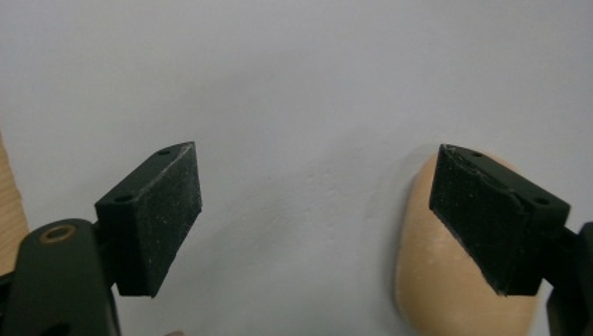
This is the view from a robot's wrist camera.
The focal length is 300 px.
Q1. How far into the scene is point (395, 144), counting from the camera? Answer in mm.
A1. 170 millimetres

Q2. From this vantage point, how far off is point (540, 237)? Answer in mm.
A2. 68 millimetres

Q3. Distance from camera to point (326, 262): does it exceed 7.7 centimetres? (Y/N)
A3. Y

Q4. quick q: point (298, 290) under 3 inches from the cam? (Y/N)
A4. N

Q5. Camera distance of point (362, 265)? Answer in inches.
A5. 5.7 inches

